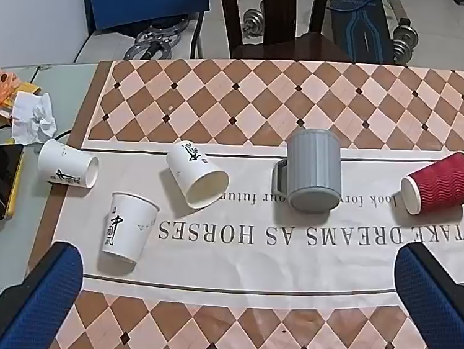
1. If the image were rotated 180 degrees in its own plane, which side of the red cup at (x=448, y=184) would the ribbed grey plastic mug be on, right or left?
right
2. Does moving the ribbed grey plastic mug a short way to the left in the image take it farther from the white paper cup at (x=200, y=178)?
no
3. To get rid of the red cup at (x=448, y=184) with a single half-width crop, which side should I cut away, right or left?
right
